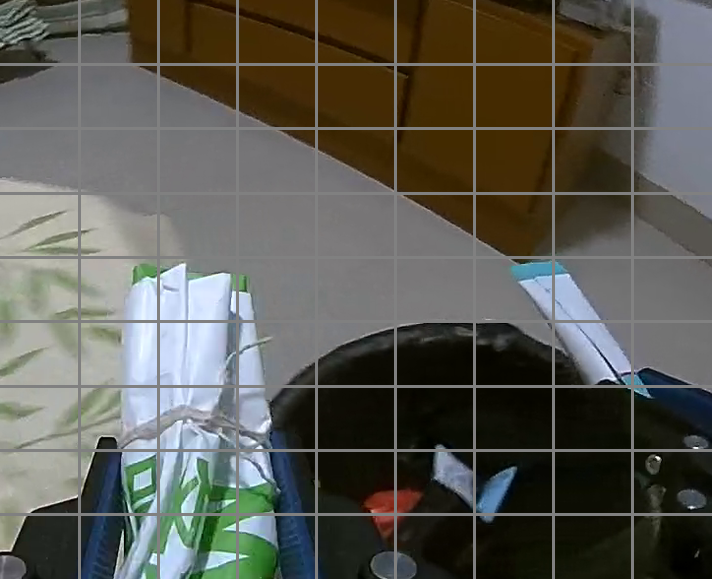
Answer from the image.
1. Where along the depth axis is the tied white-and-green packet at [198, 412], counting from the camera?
10.2 centimeters
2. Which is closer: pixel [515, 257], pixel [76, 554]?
pixel [76, 554]
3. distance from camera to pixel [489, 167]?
120.5 centimeters
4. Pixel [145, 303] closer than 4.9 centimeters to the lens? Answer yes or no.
no
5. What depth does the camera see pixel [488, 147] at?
118.6 centimeters
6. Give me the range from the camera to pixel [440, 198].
133.3 centimeters
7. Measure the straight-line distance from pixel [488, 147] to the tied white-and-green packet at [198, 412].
116.7 centimeters
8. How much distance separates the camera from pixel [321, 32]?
128.4 centimeters
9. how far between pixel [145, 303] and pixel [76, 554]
5.3 centimeters
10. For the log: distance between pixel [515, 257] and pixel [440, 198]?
21.0 centimeters
